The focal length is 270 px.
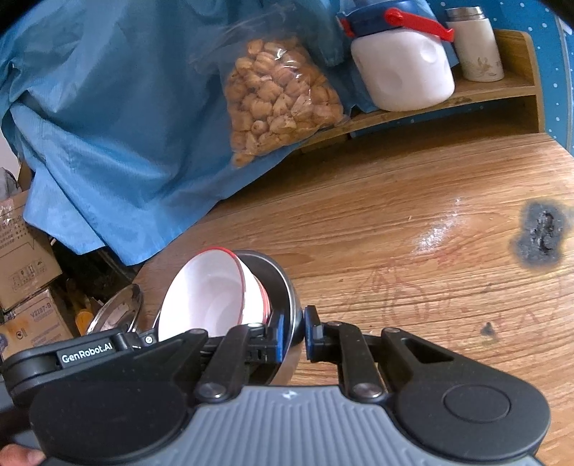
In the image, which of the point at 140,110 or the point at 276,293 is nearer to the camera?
the point at 276,293

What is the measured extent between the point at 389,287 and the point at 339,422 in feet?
0.53

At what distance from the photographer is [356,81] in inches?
11.70

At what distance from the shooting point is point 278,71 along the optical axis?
0.872 feet

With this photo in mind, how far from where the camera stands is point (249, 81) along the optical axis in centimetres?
27.5

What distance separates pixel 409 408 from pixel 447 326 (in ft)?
0.42

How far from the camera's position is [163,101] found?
0.35 metres

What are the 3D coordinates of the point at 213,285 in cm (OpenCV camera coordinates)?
(-4.8, 2.3, 16.0)

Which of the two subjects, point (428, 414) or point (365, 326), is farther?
point (365, 326)

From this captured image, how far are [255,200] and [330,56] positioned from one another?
24.8 centimetres

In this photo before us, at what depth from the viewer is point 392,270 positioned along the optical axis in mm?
202

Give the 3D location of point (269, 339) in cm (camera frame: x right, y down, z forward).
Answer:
(-0.8, 3.6, 10.0)

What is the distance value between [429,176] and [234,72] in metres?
0.27

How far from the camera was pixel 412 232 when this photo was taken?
0.718ft

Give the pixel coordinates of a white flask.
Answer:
[477, 43]

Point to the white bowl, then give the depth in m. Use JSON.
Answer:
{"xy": [205, 294], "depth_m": 0.162}

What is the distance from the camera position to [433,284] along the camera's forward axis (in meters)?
0.17

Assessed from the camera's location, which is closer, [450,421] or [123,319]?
[450,421]

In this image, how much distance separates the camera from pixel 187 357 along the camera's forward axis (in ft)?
0.23

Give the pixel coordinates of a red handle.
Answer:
(421, 24)
